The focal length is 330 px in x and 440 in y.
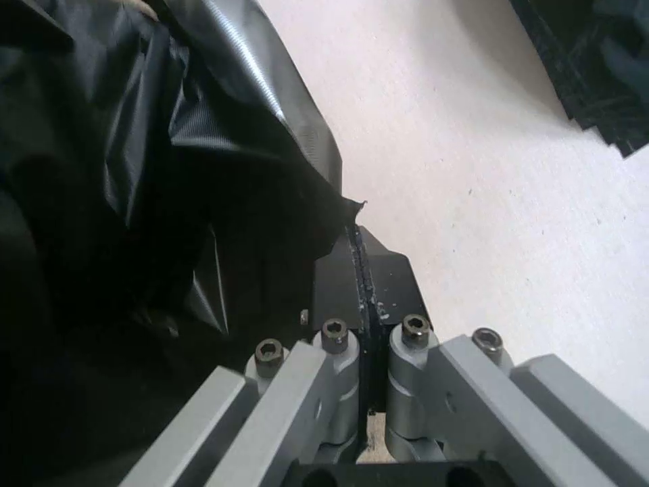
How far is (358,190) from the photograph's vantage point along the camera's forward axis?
0.52 metres

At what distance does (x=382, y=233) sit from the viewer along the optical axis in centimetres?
51.5

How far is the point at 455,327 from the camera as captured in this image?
1.616ft
